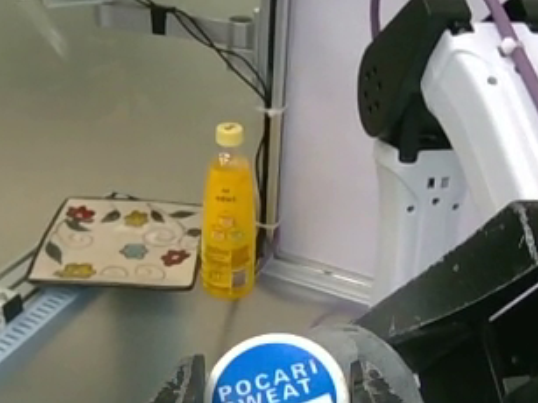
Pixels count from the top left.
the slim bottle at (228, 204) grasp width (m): 0.06
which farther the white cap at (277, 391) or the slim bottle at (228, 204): slim bottle
